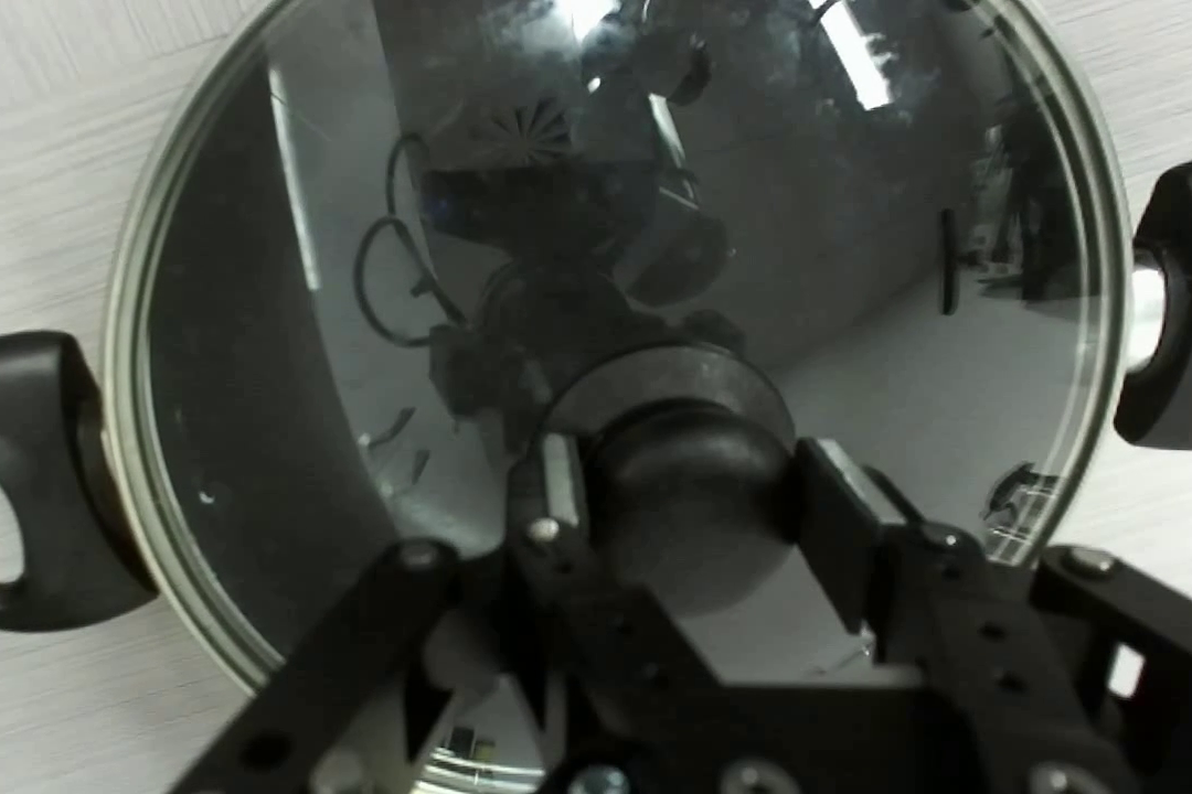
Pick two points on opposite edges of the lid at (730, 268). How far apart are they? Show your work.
Real size ≈ 24.7 cm
Endpoints: (108, 369), (1119, 205)
Size in the image = sqrt((1119 - 108)^2 + (369 - 205)^2) = 1024 px
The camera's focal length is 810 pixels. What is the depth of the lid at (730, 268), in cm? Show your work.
Depth = focal length * real size / size in the image = 810 * 24.7 / 1024 = 19.5 cm
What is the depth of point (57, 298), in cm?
29.2
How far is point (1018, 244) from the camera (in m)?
0.203
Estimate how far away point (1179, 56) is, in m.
0.295
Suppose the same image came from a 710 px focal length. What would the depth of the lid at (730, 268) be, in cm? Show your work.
Depth = focal length * real size / size in the image = 710 * 24.7 / 1024 = 17.1 cm
